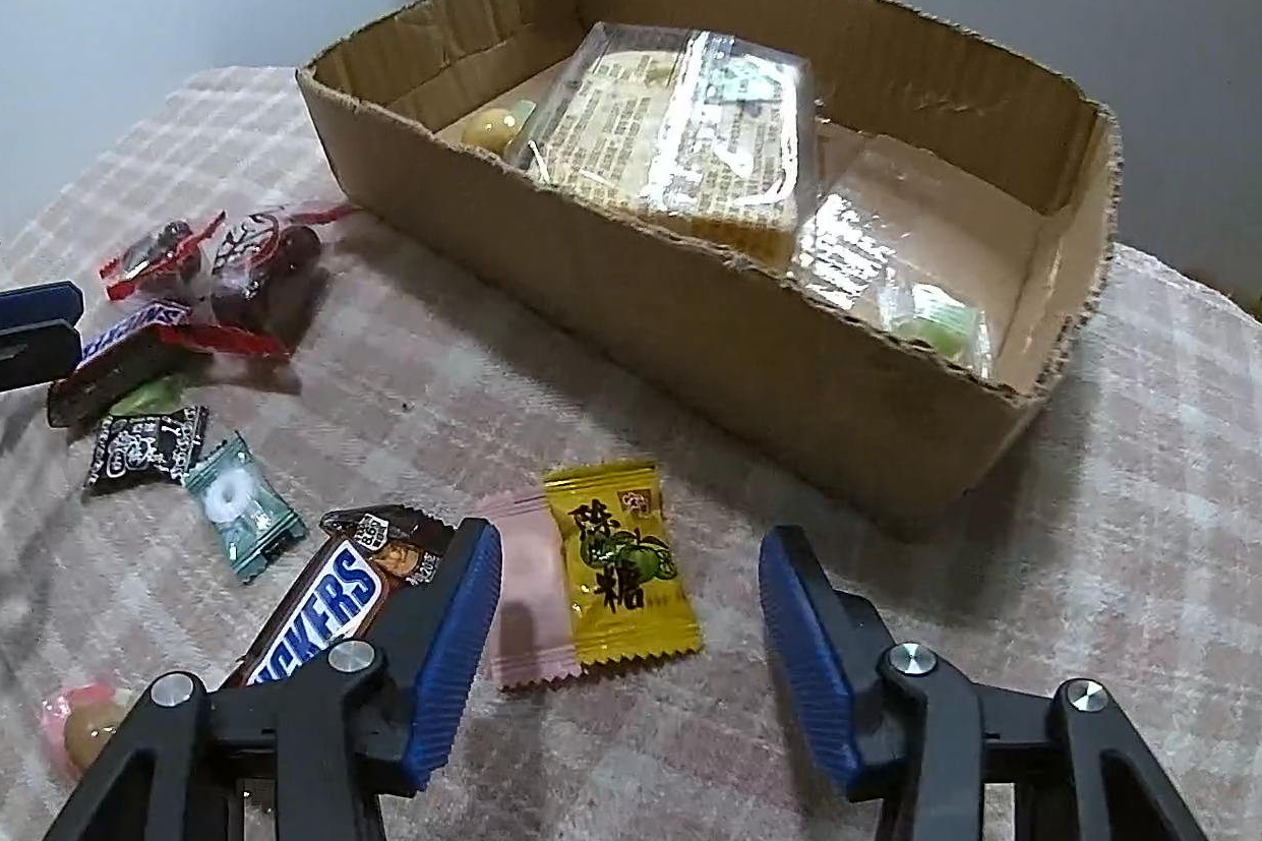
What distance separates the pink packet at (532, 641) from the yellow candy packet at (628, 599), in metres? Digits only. 0.024
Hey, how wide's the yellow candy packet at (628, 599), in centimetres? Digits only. 2.5
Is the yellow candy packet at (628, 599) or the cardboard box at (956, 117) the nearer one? yellow candy packet
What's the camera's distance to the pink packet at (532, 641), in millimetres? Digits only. 132
